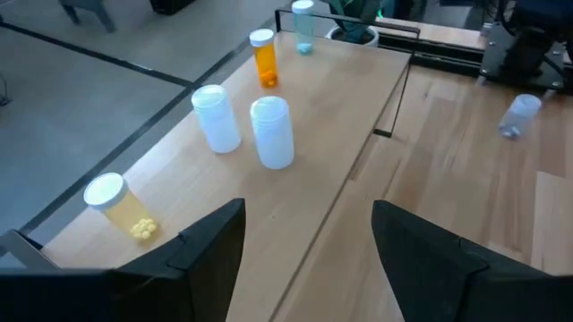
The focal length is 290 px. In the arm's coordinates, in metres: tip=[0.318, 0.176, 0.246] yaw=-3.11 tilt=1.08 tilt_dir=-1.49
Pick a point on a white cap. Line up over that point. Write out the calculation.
White cap: pixel (106, 190)
Going straight down, the gripper lands at: (321, 304)
Gap right in the picture ≈ -0.140 m
Gap up in the picture ≈ 0.057 m
Picture right, in the arm's axes = (cos(yaw), sin(yaw)) = (cos(-3.11), sin(-3.11)) = (-1.000, -0.032)
Picture up, in the arm's axes = (-sin(yaw), cos(yaw)) = (0.032, -1.000)
Move = gap right × picture right + gap up × picture up = -0.140 × (-1.000, -0.032) + 0.057 × (0.032, -1.000) = (0.142, -0.053) m
New position = tip + move = (0.318, 0.176) + (0.142, -0.053) = (0.460, 0.123) m
Distance to move = √(0.142² + (-0.053)²) = 0.152 m
Lined up already (within 0.02 m)? 0.152 ≥ 0.02, so no
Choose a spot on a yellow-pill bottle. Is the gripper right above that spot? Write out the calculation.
Yellow-pill bottle: pixel (261, 37)
Going straight down, the gripper lands at: (321, 304)
Gap right in the picture ≈ -0.044 m
Gap up in the picture ≈ 0.254 m
Picture right, in the arm's axes = (cos(yaw), sin(yaw)) = (cos(-3.11), sin(-3.11)) = (-1.000, -0.032)
Picture up, in the arm's axes = (-sin(yaw), cos(yaw)) = (0.032, -1.000)
Move = gap right × picture right + gap up × picture up = -0.044 × (-1.000, -0.032) + 0.254 × (0.032, -1.000) = (0.052, -0.253) m
New position = tip + move = (0.318, 0.176) + (0.052, -0.253) = (0.370, -0.077) m
Distance to move = √(0.052² + (-0.253)²) = 0.258 m
Lined up (within 0.02 m)? 0.258 ≥ 0.02, so no
